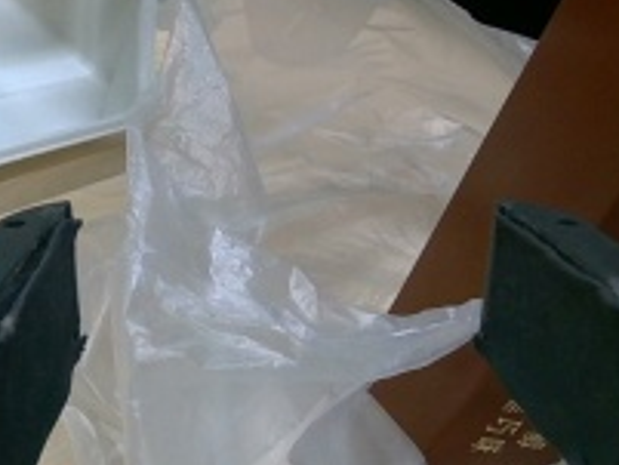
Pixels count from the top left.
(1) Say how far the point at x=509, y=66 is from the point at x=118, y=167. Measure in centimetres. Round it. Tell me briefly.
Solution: Best guess: 18 cm.
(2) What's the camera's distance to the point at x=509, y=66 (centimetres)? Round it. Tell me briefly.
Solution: That's 30 cm.
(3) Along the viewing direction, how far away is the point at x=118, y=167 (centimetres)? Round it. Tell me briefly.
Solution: That's 31 cm.
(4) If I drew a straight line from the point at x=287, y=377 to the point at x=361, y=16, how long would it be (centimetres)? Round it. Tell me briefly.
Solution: roughly 15 cm
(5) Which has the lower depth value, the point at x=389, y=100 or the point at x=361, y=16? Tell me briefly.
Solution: The point at x=361, y=16 is the nearer one.
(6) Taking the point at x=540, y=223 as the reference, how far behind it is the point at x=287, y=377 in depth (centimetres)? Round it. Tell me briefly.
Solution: Something like 4 cm.
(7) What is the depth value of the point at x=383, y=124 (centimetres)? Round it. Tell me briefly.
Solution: The camera is 35 cm from the point at x=383, y=124.
